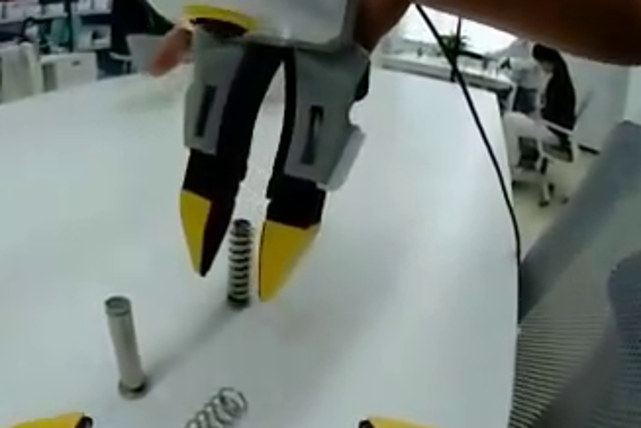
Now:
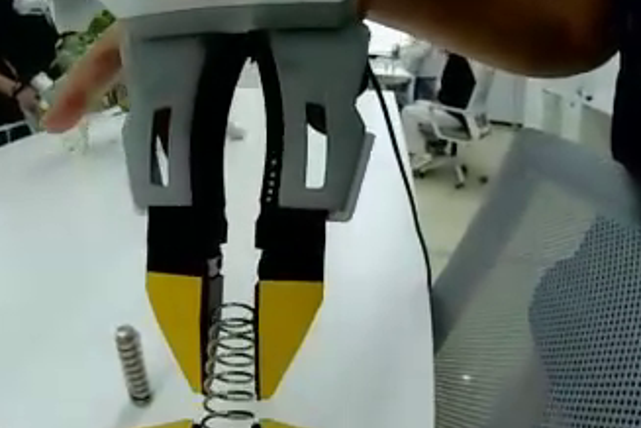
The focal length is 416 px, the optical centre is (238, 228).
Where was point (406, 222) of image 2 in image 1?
[496, 199]
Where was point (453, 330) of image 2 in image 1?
[539, 303]
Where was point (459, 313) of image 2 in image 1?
[547, 287]
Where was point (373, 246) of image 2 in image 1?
[463, 215]
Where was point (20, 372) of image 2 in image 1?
[113, 263]
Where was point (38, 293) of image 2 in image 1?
[139, 200]
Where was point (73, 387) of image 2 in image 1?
[167, 283]
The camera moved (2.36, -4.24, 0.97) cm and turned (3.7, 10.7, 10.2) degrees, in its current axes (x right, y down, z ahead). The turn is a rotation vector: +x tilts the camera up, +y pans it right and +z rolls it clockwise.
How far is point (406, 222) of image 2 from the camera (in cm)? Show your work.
Same point in image 1: (496, 199)
Lens distortion: too large to triangulate
Depth ≈ 47.7 cm
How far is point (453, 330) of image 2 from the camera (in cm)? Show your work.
Same point in image 1: (539, 303)
Lens distortion: too large to triangulate
Depth ≈ 30.3 cm
